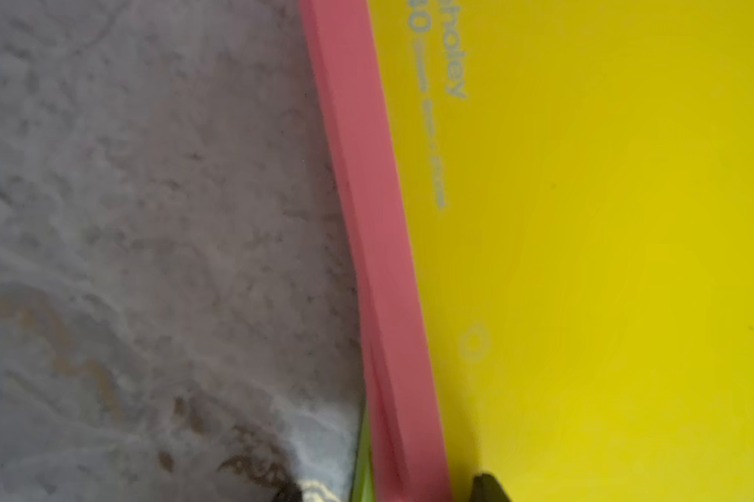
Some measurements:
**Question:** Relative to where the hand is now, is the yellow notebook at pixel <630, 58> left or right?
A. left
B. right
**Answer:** B

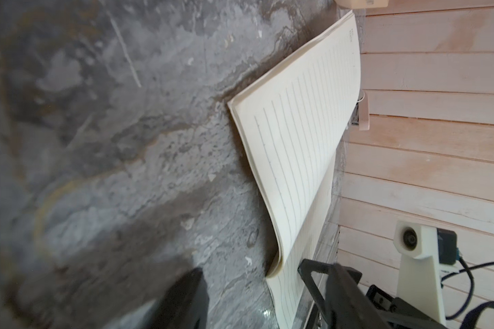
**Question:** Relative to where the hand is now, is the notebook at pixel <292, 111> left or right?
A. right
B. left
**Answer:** A

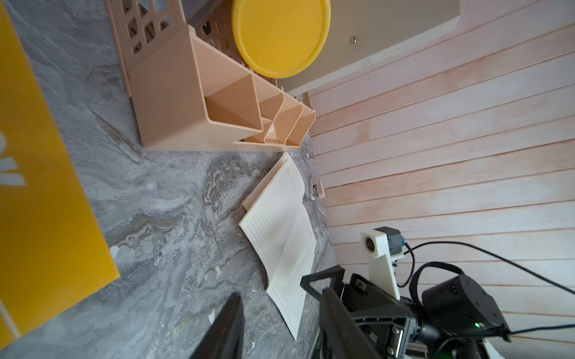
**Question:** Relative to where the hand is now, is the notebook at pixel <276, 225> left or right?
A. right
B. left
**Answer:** B

